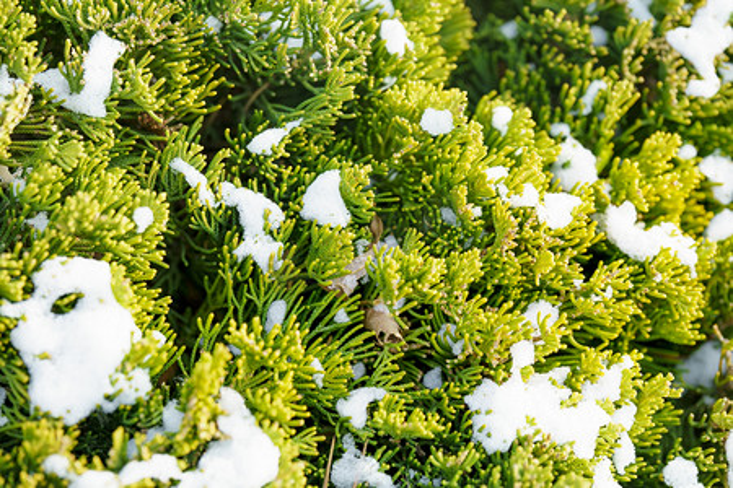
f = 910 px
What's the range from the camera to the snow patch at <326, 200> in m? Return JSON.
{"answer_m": 0.499}
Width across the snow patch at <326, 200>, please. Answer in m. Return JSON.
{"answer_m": 0.029}
